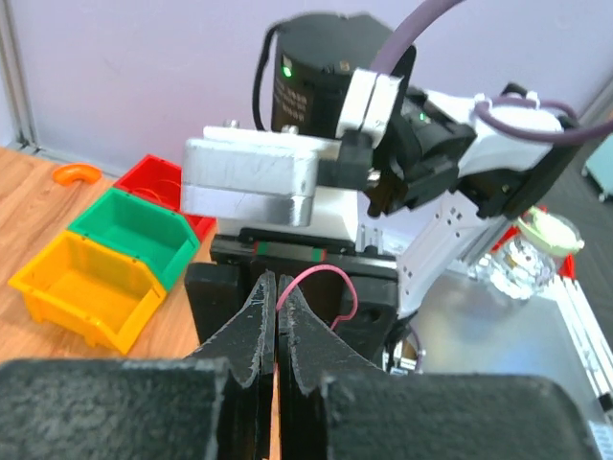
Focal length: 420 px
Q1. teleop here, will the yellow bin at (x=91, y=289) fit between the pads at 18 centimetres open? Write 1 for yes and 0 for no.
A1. 1

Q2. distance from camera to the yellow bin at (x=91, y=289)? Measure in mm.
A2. 666

